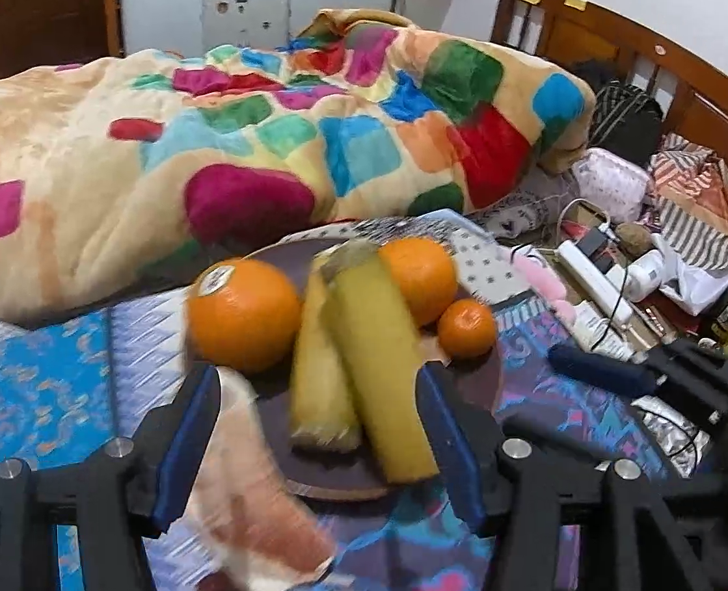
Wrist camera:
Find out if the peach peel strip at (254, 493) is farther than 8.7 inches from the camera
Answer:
no
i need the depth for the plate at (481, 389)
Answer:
~9.1 inches
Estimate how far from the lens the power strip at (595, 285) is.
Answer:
~23.8 inches
